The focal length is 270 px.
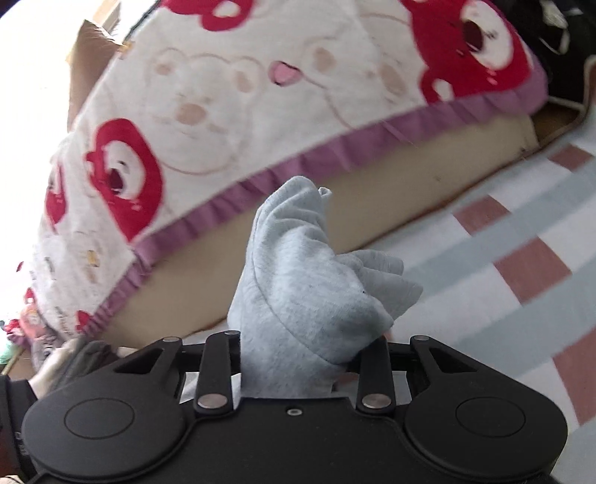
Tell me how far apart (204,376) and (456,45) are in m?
0.45

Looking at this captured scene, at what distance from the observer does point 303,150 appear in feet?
1.17

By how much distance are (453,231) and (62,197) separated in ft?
2.67

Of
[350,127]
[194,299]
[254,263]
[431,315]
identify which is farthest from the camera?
[194,299]

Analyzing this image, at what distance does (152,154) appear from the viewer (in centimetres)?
40.7

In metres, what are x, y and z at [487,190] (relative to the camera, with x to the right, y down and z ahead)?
(0.297, -0.108, 0.350)

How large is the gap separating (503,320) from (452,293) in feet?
0.24

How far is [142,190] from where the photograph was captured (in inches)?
16.62

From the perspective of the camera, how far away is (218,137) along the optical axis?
1.265ft

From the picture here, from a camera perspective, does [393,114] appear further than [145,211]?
No

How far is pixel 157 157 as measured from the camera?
1.344 feet

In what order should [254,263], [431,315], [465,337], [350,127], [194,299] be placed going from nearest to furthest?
[254,263] → [465,337] → [431,315] → [350,127] → [194,299]

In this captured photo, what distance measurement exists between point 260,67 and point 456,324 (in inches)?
15.42

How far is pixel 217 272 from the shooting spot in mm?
526

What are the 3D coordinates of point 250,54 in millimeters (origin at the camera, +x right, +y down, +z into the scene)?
(-60, -282, 308)

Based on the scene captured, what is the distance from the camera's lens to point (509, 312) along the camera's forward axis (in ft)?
0.68

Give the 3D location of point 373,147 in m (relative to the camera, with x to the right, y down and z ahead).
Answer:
(0.103, -0.147, 0.337)

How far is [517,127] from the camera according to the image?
12.24 inches

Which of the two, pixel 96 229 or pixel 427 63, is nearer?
pixel 427 63

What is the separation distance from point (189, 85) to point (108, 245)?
390mm

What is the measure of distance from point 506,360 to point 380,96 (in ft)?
1.10

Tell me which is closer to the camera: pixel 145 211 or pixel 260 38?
pixel 260 38

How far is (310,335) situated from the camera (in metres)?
0.09
